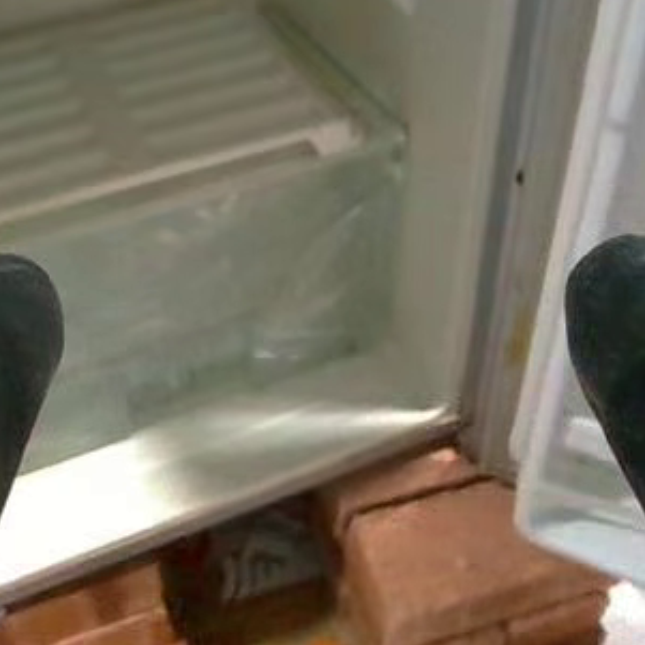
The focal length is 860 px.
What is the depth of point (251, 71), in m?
0.659
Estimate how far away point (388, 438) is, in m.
0.709
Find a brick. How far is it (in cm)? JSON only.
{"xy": [442, 566], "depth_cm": 68.7}
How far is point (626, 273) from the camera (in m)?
0.090
